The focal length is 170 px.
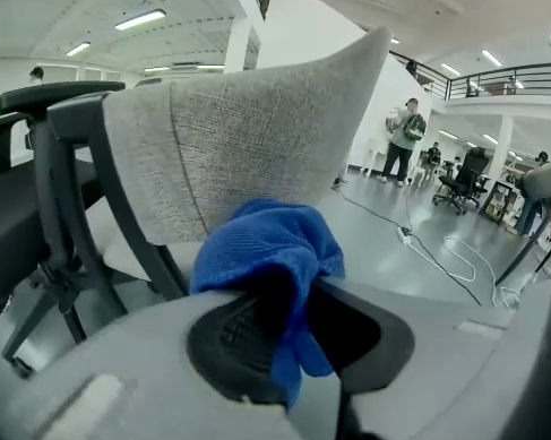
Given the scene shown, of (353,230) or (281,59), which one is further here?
(281,59)

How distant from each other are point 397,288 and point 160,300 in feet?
3.538

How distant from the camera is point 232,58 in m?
1.890

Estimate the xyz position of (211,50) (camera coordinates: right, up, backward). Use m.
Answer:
(-1.830, 4.360, -3.057)

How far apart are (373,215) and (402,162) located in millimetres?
2138

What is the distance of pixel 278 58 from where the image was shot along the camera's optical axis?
2374 mm

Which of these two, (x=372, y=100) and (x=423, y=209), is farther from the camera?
(x=372, y=100)

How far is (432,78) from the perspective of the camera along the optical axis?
9.327ft

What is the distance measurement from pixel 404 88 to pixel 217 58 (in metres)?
5.003

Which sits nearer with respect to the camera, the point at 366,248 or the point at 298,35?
the point at 366,248

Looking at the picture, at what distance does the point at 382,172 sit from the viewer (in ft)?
9.484

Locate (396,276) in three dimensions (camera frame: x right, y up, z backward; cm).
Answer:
(66.4, -33.8, -81.7)

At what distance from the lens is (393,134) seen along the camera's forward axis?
260.6 cm

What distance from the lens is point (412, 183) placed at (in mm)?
3021

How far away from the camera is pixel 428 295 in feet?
2.259

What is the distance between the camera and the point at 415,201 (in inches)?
80.06

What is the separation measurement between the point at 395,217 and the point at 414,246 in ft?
1.595
